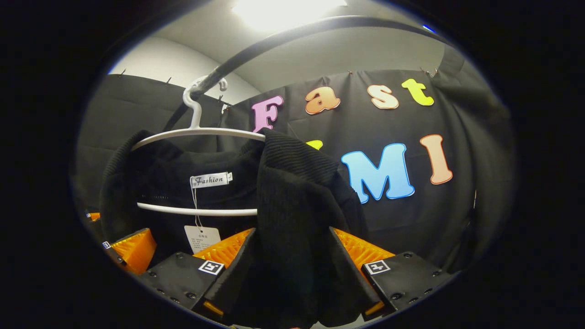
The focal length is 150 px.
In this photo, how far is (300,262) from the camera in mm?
113

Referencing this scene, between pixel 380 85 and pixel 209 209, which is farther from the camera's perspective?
pixel 380 85

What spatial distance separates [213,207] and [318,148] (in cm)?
70.0

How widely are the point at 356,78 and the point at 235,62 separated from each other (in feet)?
3.241

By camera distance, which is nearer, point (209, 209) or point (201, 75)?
point (209, 209)

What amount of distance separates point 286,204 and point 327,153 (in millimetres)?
668

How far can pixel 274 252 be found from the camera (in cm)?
11.6

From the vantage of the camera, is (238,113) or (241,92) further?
(241,92)

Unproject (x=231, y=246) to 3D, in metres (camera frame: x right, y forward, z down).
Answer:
(-0.052, 0.098, 0.076)

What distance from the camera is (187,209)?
0.122 meters

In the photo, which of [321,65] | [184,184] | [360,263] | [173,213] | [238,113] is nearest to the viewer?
[360,263]

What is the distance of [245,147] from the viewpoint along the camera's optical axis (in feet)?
0.542

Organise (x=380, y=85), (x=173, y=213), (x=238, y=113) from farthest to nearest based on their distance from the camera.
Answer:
(x=238, y=113) > (x=380, y=85) > (x=173, y=213)

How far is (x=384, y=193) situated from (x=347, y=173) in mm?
226

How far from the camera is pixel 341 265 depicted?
8.4cm

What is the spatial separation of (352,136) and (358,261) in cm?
73.8

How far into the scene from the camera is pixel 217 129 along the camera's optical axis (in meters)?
0.138

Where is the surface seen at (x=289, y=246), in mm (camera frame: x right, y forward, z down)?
(-4, 117, 83)

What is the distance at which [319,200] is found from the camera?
0.135 m

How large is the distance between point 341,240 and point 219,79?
234 mm

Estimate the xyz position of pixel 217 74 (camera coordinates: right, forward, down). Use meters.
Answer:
(-0.089, 0.121, -0.124)

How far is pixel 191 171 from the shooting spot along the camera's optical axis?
0.148m

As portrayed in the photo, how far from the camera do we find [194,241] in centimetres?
12.8
